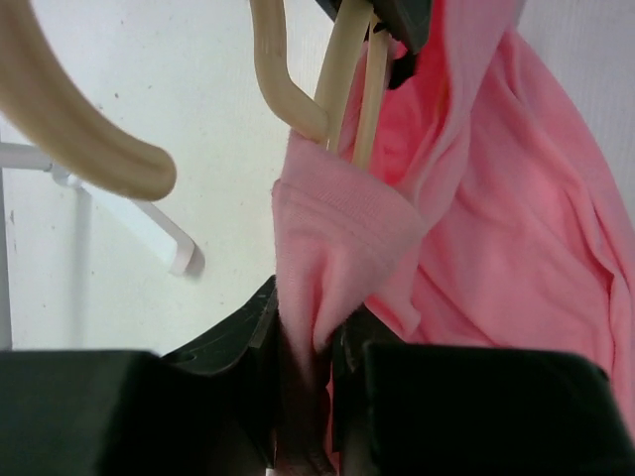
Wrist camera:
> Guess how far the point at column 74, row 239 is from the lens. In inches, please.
Roughly 17.7 inches from the viewpoint.
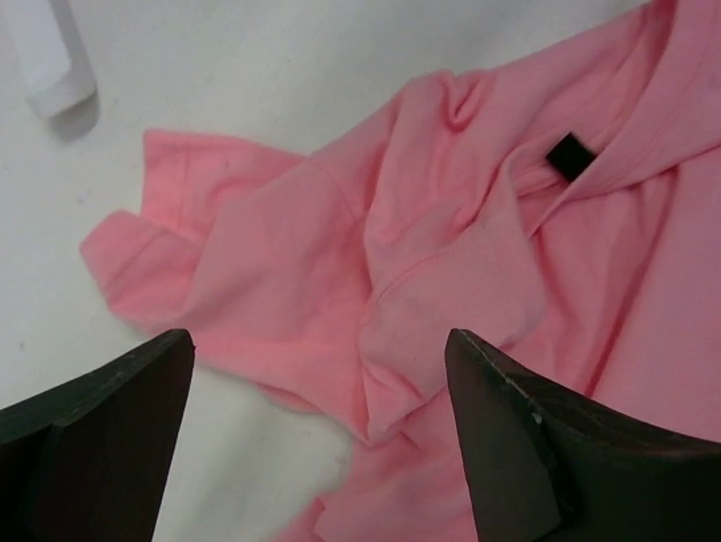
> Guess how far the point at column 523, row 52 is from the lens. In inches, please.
Roughly 10.3 inches from the viewpoint.
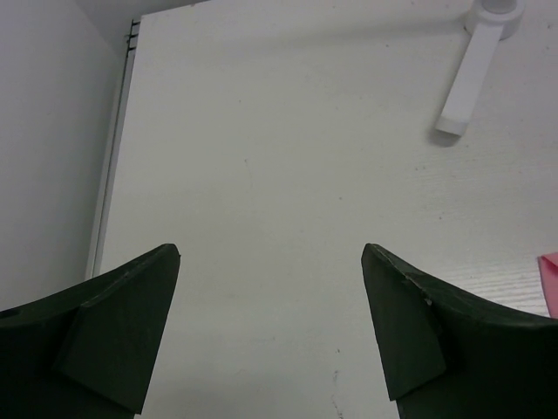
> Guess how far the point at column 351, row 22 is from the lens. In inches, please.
Roughly 18.3 inches from the viewpoint.
